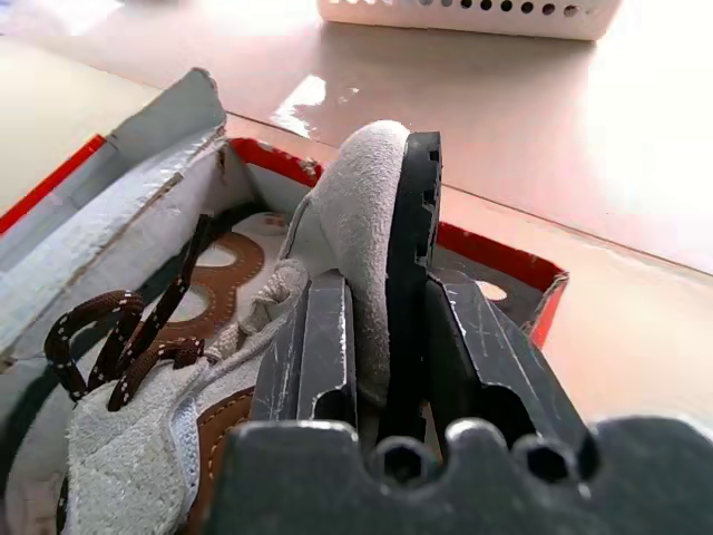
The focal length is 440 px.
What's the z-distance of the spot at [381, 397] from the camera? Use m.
0.082m

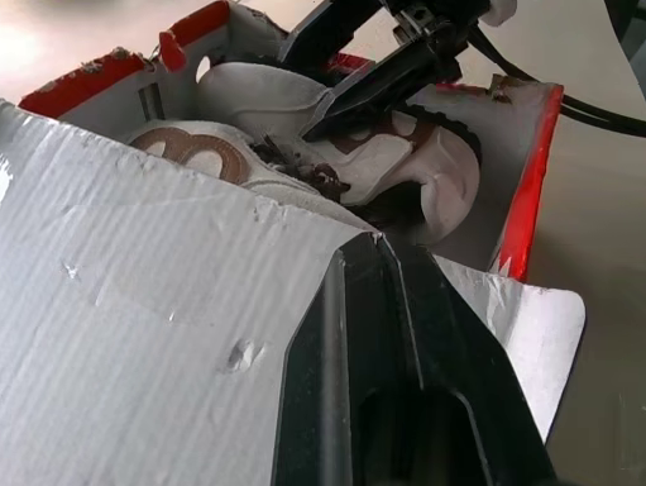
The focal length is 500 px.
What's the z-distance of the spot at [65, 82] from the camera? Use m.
0.188m

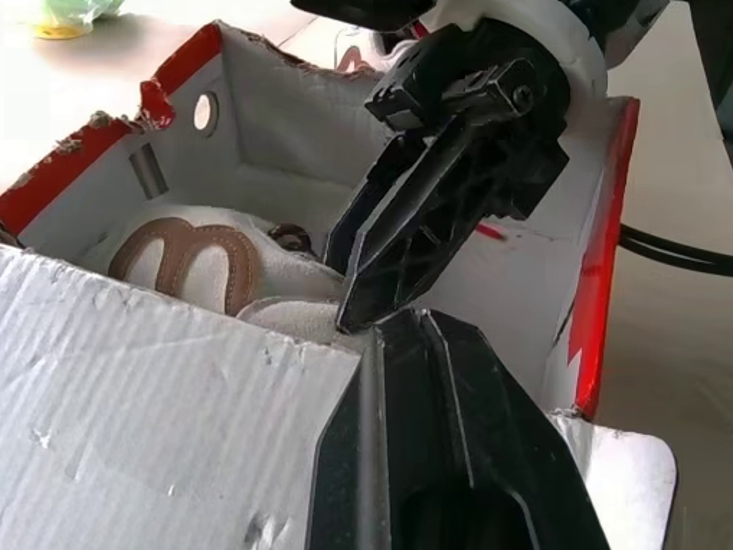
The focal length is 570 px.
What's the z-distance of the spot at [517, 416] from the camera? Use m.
0.064m

